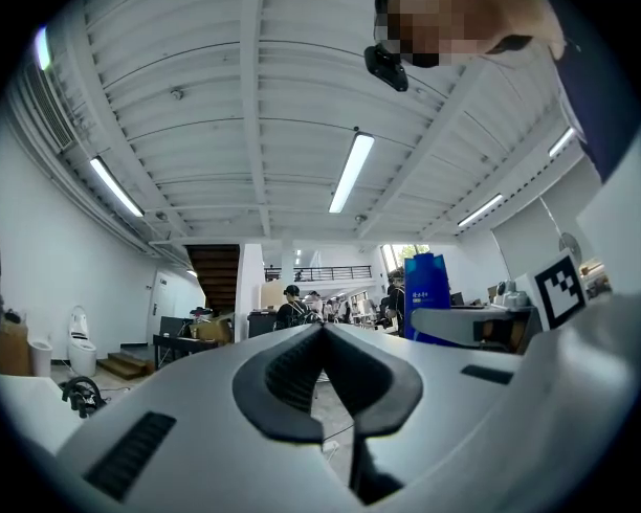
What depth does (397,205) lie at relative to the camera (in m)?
2.681

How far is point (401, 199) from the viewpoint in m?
2.516

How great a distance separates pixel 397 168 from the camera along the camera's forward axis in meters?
1.874

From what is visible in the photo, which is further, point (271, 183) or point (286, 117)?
point (271, 183)

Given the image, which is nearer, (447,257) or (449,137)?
(449,137)

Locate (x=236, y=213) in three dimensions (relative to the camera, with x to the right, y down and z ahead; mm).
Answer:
(-1453, -743, 2490)

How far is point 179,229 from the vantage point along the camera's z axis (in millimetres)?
2327

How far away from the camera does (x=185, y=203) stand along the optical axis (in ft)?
6.724

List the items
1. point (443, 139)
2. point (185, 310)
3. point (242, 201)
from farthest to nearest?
1. point (185, 310)
2. point (242, 201)
3. point (443, 139)

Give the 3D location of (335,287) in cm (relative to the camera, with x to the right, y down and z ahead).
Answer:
(57.2, 117.5, 592.2)

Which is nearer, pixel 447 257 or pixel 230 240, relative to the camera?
pixel 230 240

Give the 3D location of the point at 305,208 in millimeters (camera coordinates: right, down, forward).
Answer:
(-244, -763, 2458)

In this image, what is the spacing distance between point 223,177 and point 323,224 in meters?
1.936

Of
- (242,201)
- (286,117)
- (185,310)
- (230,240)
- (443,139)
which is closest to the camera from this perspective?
(286,117)

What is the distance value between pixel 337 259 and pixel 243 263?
3.874m

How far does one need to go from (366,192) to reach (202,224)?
9.961 ft

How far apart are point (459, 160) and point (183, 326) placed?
517.6 cm

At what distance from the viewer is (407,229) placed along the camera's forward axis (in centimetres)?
360.2

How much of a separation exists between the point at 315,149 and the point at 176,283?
17.041 feet

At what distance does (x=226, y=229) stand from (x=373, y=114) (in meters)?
2.967

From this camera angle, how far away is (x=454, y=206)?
2.752 metres

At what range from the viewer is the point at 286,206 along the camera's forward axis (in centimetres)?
220.4

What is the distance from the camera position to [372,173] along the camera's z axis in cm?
196.4
